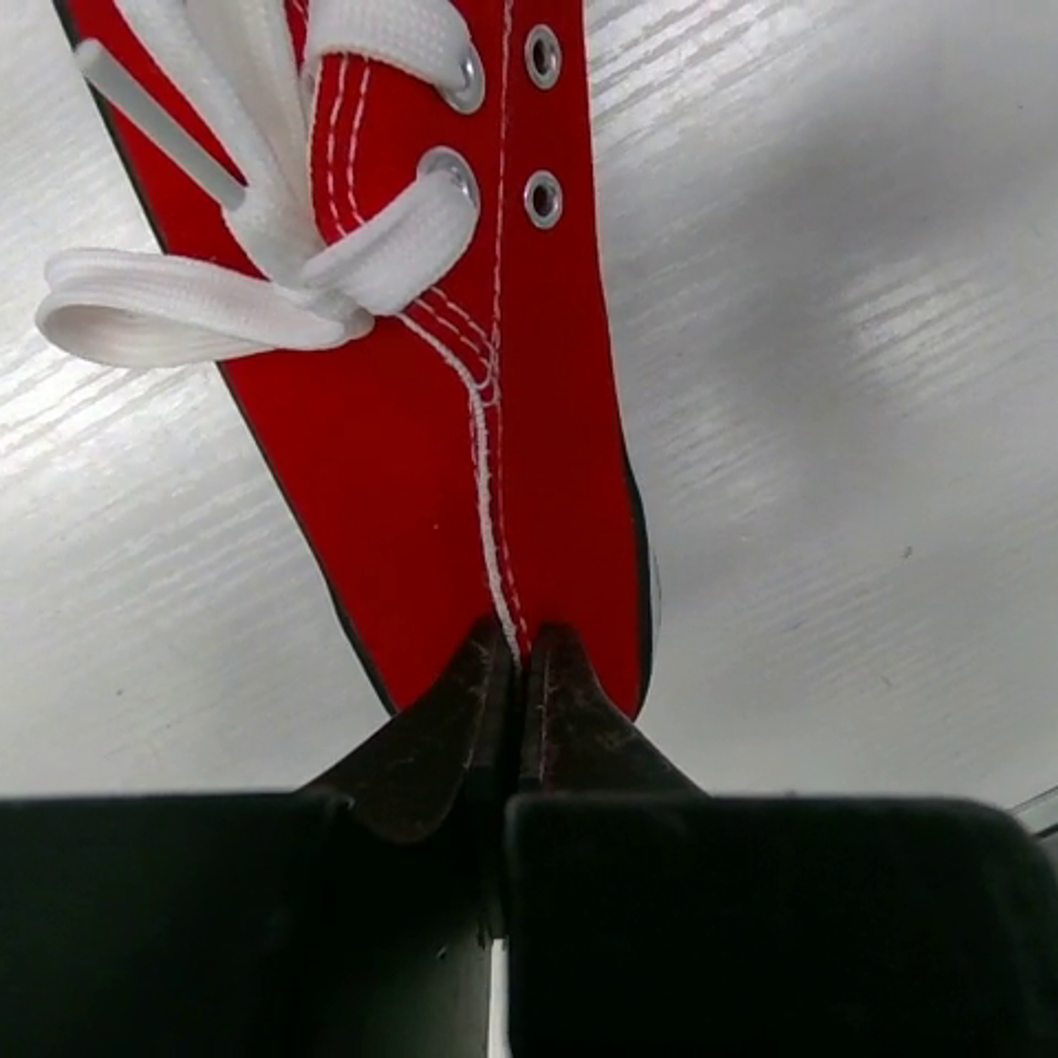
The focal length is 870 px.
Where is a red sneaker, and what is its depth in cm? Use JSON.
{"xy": [362, 175], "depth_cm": 12.1}
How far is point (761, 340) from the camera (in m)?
0.177
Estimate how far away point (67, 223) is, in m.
0.160
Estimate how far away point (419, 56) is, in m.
0.117
